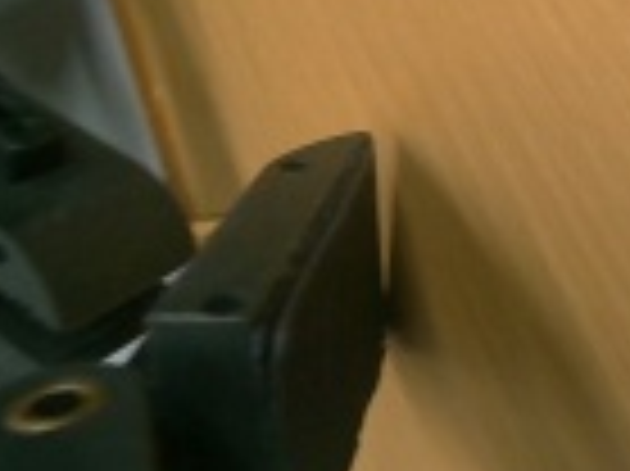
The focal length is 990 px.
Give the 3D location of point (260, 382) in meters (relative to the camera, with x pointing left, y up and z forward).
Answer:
(0.003, -0.010, 0.074)

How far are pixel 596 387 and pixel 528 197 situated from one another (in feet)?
0.062

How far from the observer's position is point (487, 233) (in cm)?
9.9

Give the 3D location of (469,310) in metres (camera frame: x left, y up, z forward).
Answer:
(-0.016, -0.008, 0.103)

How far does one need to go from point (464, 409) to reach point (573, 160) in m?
0.032

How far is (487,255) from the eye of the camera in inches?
3.90

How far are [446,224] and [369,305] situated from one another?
0.012 meters

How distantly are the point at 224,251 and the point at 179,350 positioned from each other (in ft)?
0.041

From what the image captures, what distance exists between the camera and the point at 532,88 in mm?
90

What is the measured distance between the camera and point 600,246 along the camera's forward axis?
0.085 m

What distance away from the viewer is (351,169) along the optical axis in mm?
101

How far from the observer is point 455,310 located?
4.17 inches

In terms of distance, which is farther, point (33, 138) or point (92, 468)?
point (33, 138)

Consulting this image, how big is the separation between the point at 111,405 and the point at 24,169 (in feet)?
0.232

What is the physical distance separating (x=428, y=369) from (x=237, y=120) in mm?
73

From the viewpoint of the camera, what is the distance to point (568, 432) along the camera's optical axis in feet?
0.297

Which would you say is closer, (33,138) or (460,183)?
(460,183)

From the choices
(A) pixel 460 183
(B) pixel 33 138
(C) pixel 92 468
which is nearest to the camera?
(C) pixel 92 468

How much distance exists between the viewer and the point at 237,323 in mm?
74

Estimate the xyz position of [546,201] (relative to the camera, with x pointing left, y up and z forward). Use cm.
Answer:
(-2.2, 0.3, 9.1)

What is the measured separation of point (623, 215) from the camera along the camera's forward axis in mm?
82

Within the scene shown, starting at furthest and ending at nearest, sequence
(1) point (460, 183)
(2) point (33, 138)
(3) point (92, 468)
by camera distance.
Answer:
(2) point (33, 138) → (1) point (460, 183) → (3) point (92, 468)
